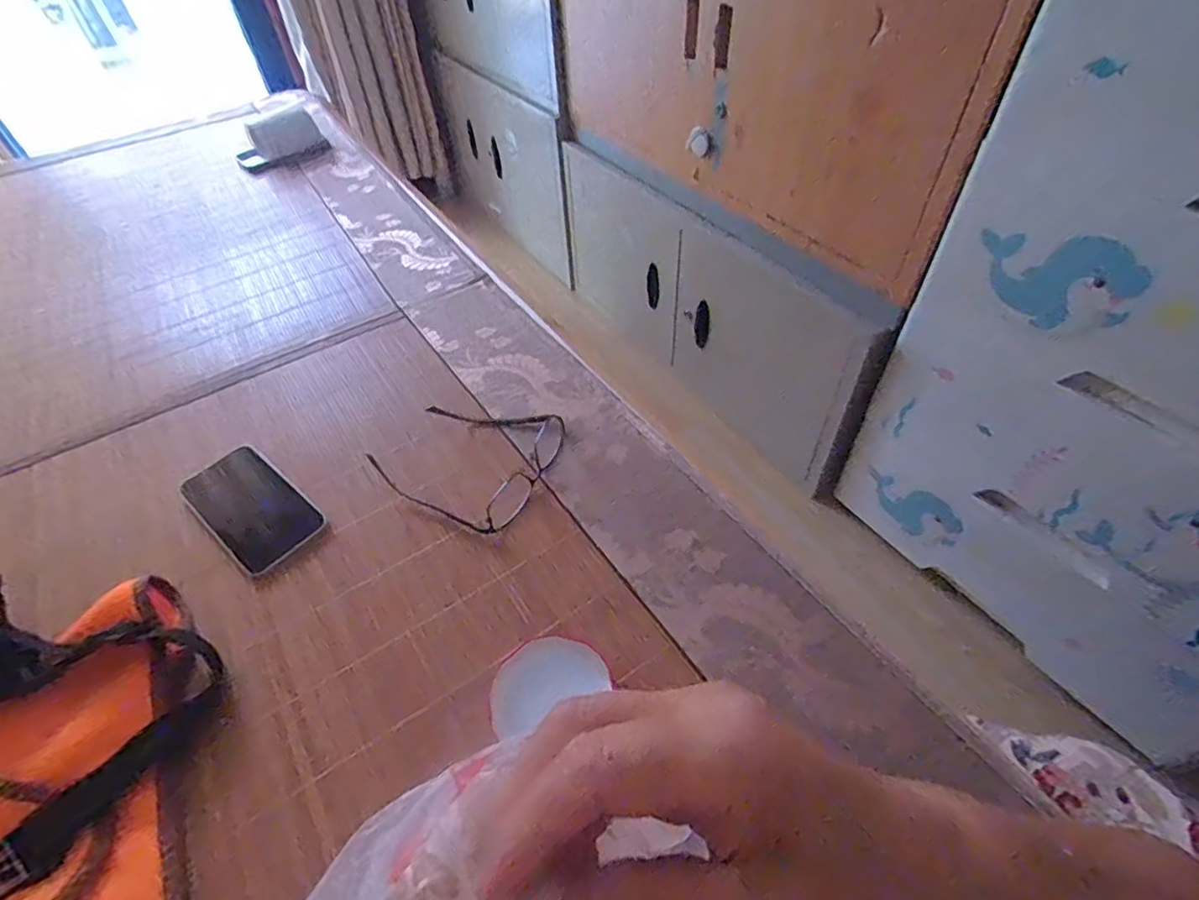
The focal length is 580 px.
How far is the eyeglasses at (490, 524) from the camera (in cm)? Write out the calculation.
Edges: (365, 455), (551, 468)
True size across the view ≈ 17.0 cm
Apparent size = sqrt((551 - 365)^2 + (468 - 455)^2) = 186 px
Depth = focal length * true size / apparent size = 580 * 17.0 / 186 = 53.0 cm
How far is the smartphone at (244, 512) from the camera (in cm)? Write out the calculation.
Edges: (212, 463), (293, 553)
True size across the view ≈ 10.7 cm
Apparent size = sqrt((293 - 212)^2 + (553 - 463)^2) = 121 px
Depth = focal length * true size / apparent size = 580 * 10.7 / 121 = 51.3 cm
